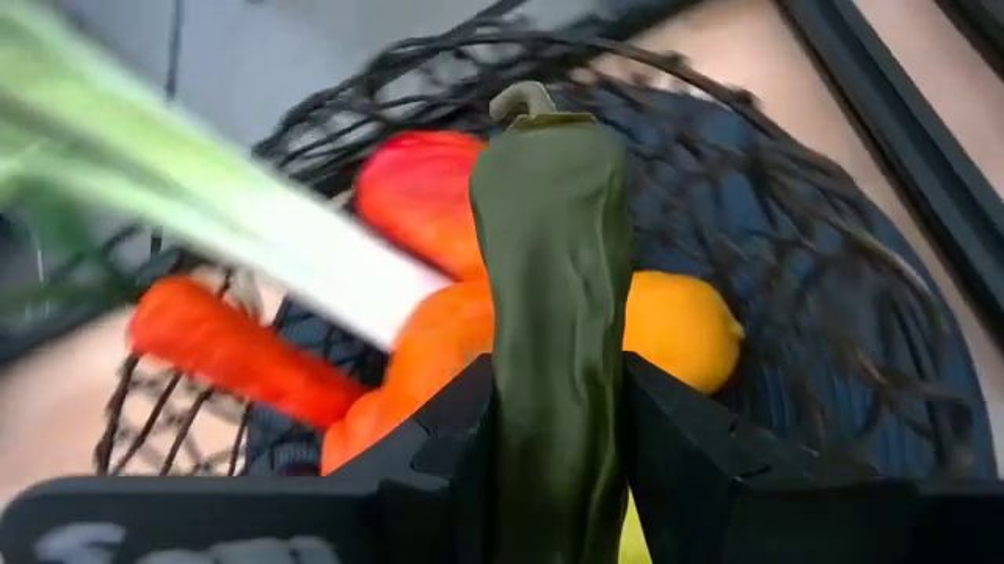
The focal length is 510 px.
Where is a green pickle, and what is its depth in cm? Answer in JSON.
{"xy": [549, 298], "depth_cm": 9.2}
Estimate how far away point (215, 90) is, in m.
2.151
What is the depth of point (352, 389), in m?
0.259
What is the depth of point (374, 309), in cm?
21.4
